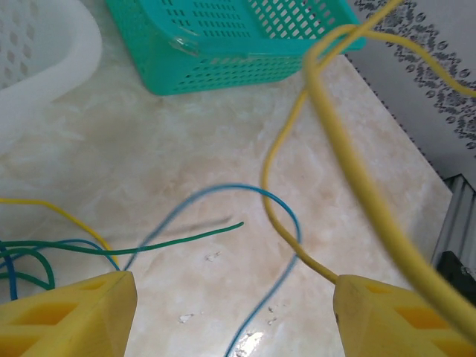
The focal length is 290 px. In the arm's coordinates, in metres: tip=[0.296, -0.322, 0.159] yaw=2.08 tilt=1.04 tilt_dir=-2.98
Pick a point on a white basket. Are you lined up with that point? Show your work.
White basket: at (50, 37)
Spot straight below the gripper: (133, 313)
Error right in the picture ≈ -0.085 m
Error up in the picture ≈ 0.125 m
Picture right, in the arm's axes = (cos(yaw), sin(yaw)) = (cos(2.08), sin(2.08)) = (-0.487, 0.873)
Picture up, in the arm's axes = (-sin(yaw), cos(yaw)) = (-0.873, -0.487)
Move = error right * picture right + error up * picture up = -0.085 * (-0.487, 0.873) + 0.125 * (-0.873, -0.487) = (-0.068, -0.135) m
Goal = tip + move = (0.296, -0.322) + (-0.068, -0.135) = (0.228, -0.457) m
Length of the move = sqrt((-0.068)^2 + (-0.135)^2) = 0.151 m
Lined up (within 0.02 m)? 0.151 >= 0.02, so no
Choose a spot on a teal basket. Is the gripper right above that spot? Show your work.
Teal basket: at (189, 44)
Spot straight below the gripper: (133, 313)
Error right in the picture ≈ -0.014 m, after correcting for the viewing angle (in raw pixels, the point is right of the landing spot)
Error up in the picture ≈ 0.147 m
Picture right, in the arm's axes = (cos(yaw), sin(yaw)) = (cos(2.08), sin(2.08)) = (-0.487, 0.873)
Picture up, in the arm's axes = (-sin(yaw), cos(yaw)) = (-0.873, -0.487)
Move = error right * picture right + error up * picture up = -0.014 * (-0.487, 0.873) + 0.147 * (-0.873, -0.487) = (-0.122, -0.084) m
Goal = tip + move = (0.296, -0.322) + (-0.122, -0.084) = (0.174, -0.406) m
Length of the move = sqrt((-0.122)^2 + (-0.084)^2) = 0.148 m
Lined up (within 0.02 m)? 0.148 >= 0.02, so no
